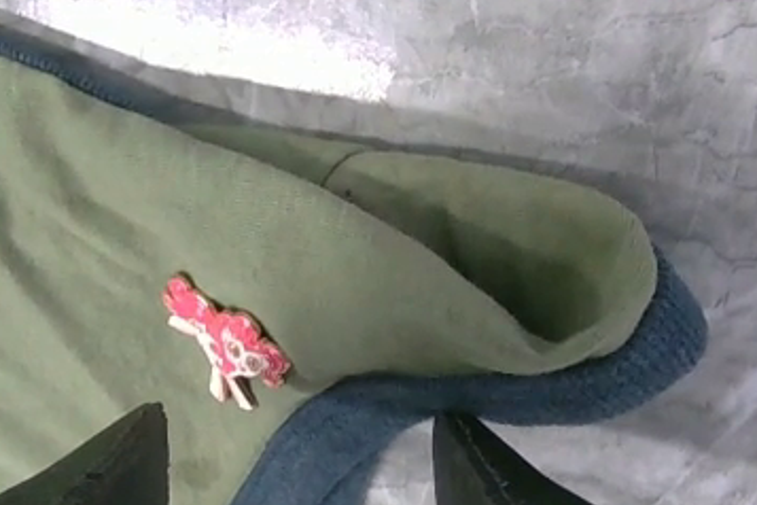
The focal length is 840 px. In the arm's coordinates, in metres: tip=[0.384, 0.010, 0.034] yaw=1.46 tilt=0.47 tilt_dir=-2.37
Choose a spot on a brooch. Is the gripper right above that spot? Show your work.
Brooch: pixel (223, 340)
Where the gripper would land: (328, 379)
Error right in the picture ≈ -0.022 m
Error up in the picture ≈ 0.005 m
Picture right, in the arm's axes = (cos(yaw), sin(yaw)) = (cos(1.46), sin(1.46)) = (0.111, 0.994)
Picture up, in the arm's axes = (-sin(yaw), cos(yaw)) = (-0.994, 0.111)
Move = error right · picture right + error up · picture up = -0.022 · (0.111, 0.994) + 0.005 · (-0.994, 0.111) = (-0.007, -0.021) m
Goal = tip + move = (0.384, 0.010) + (-0.007, -0.021) = (0.377, -0.011) m
Length of the move = √((-0.007)² + (-0.021)²) = 0.022 m
Lined up (within 0.02 m)? 0.022 ≥ 0.02, so no
